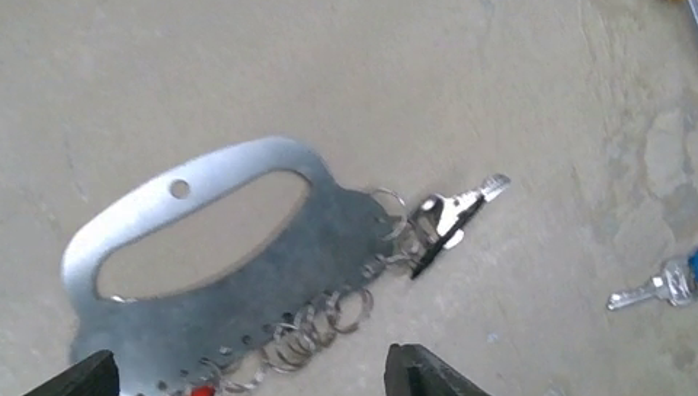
Roughly how far is pixel x=675, y=316 from pixel x=404, y=111 in the actual scene?
18 cm.
Is pixel x=695, y=6 further back in the scene than pixel x=314, y=124? Reply YES or NO.
YES.
From this vantage point, how far off is pixel x=253, y=207?
27 cm.
Tell me how far into the scene pixel x=404, y=111 sits, measured from the camera.
29 cm.
Depth estimate for pixel x=687, y=90, please.
34 cm.
What's the z-distance of pixel x=675, y=316 from the camera?
33 cm.
Determine the distance from pixel x=253, y=207 to pixel x=452, y=31.
12 cm.
Can you tell how far pixel x=452, y=31 is from the camera?
30 cm.
